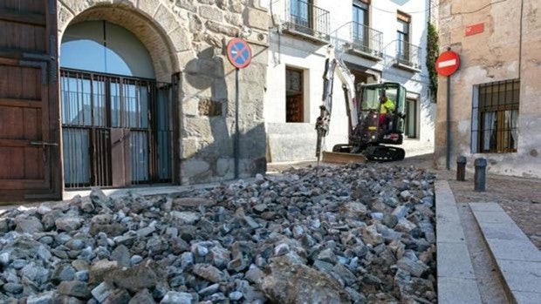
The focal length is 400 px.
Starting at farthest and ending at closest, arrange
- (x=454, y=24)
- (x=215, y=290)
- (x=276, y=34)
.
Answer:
(x=276, y=34) > (x=454, y=24) > (x=215, y=290)

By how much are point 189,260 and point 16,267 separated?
1132 mm

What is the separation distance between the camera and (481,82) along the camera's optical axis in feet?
25.9

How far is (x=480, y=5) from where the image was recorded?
7863 mm

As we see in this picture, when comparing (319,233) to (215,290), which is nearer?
(215,290)

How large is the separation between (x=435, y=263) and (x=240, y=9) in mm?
5773

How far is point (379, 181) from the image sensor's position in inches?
253

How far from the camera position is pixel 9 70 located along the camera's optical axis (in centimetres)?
474

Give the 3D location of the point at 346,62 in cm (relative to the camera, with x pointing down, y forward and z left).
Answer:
(-334, 1495, -284)

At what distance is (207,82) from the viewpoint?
6.70 meters

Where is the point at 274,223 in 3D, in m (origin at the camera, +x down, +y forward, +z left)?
(0.70, 3.92, -0.04)

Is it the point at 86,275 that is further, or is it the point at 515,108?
the point at 515,108

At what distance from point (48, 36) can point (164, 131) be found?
2.26 m

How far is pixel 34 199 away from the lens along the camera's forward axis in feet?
15.6

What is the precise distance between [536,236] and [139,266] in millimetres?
2914

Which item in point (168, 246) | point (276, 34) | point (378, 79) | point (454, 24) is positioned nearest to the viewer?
point (168, 246)

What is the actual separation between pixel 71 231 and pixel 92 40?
3605mm

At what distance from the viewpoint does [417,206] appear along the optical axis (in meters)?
4.38

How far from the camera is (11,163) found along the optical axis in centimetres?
472

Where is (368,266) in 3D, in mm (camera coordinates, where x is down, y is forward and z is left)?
(802, 2801, -683)

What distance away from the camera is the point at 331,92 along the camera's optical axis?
36.1 feet

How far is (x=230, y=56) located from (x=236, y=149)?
1592 mm

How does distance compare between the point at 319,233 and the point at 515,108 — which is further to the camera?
the point at 515,108
